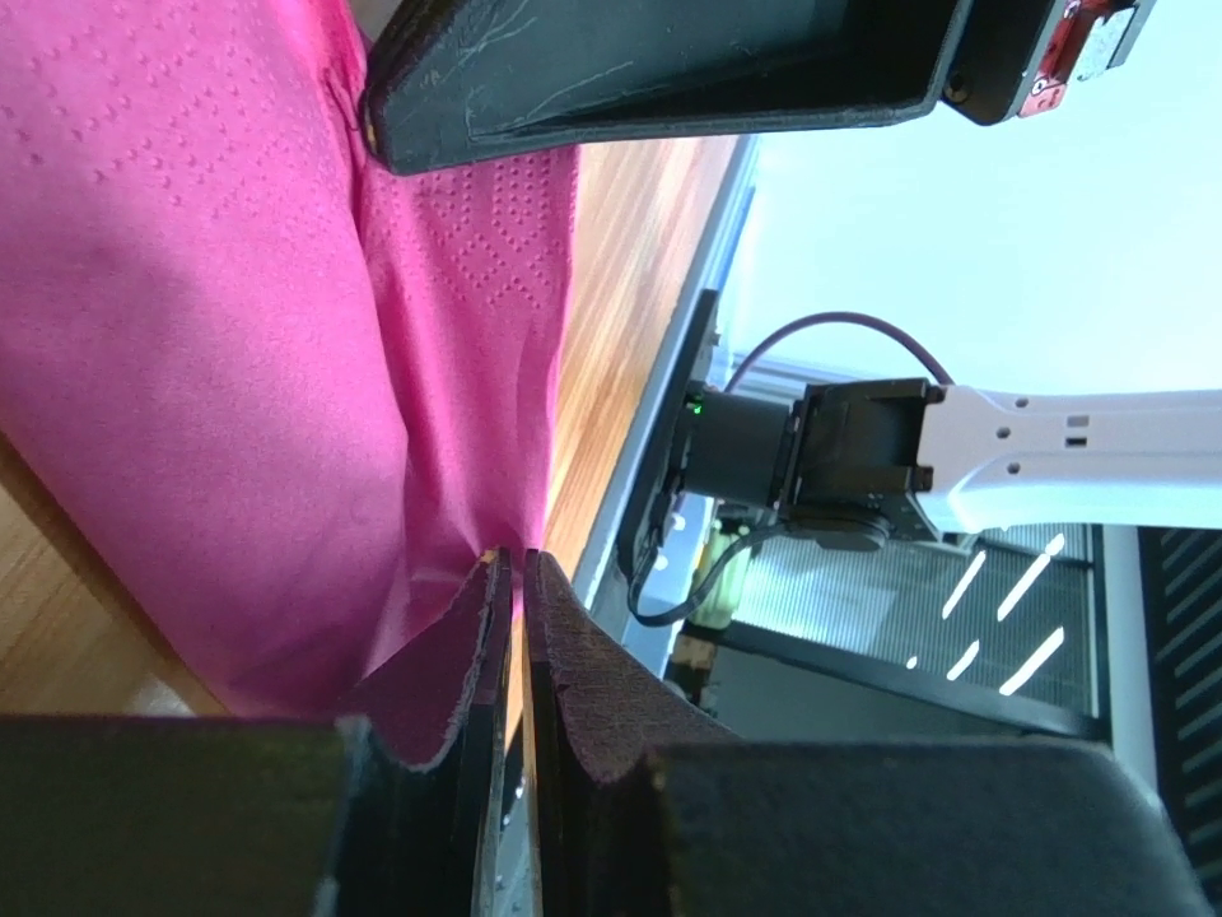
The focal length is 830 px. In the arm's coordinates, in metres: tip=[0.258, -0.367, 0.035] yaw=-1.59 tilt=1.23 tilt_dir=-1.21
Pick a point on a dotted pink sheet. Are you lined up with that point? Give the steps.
Dotted pink sheet: pixel (239, 320)
Where the gripper would land if it went straight down: (379, 538)
Offset right in the image ≈ -0.047 m
Offset up in the image ≈ 0.062 m
Image right, in the arm's axes = (cos(yaw), sin(yaw)) = (cos(-1.59), sin(-1.59)) = (-0.019, -1.000)
Image up, in the arm's axes = (-sin(yaw), cos(yaw)) = (1.000, -0.019)
Move = offset right × image right + offset up × image up = -0.047 × (-0.019, -1.000) + 0.062 × (1.000, -0.019) = (0.063, 0.046) m
Target = tip + move = (0.258, -0.367) + (0.063, 0.046) = (0.321, -0.321) m
Length of the move = √(0.063² + 0.046²) = 0.078 m
Lined up (within 0.02 m)? 0.078 ≥ 0.02, so no
